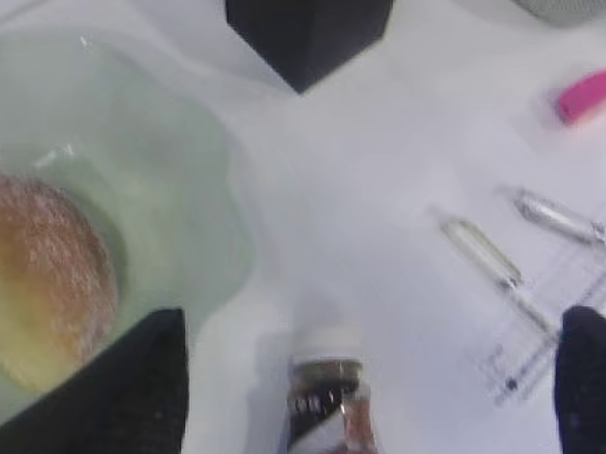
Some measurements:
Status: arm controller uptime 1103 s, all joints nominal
<question>How far apart are the spot at (x=3, y=358) and the spot located at (x=332, y=451) in real space, point to point, in millimetres? Format: JSON</question>
<answer>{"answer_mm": 143}</answer>
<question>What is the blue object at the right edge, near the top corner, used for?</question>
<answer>That object is pink, not blue; its use isn't clear.</answer>
<question>What is the depth value of the spot at (x=88, y=411), in millimetres? Format: JSON</question>
<answer>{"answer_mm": 89}</answer>
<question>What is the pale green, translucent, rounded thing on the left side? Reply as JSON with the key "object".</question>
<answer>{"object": "bowl or dish"}</answer>
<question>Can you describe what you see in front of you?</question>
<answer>I see a white surface with a pale green translucent dish on the left holding a round, brownish-yellow item. A small dark bottle-like object with a white top is near the bottom, and a black block-like object is at the top. On the right are a few slender pen-like or tool-like items and something pink, and dark gripper fingers show at the lower edges.</answer>
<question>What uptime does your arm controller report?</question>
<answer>My arm controller reports an uptime of 1103 s.</answer>
